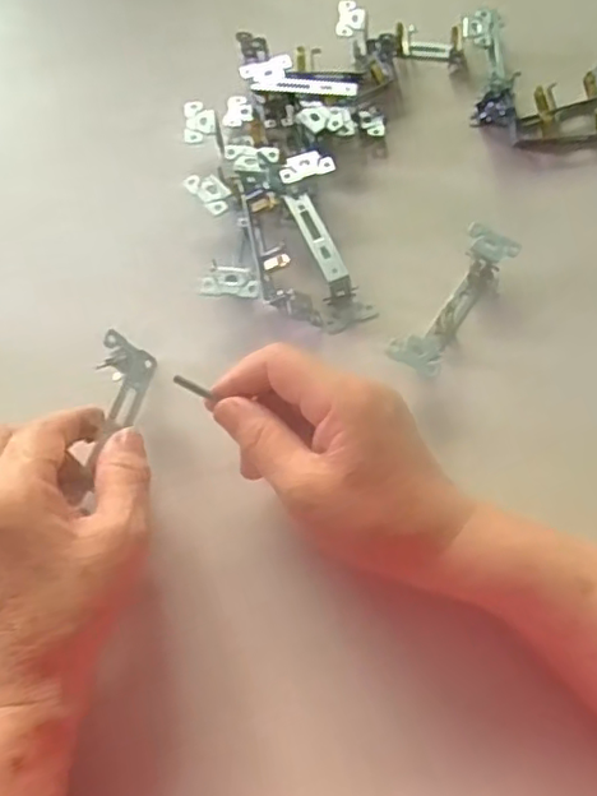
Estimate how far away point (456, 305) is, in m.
0.409
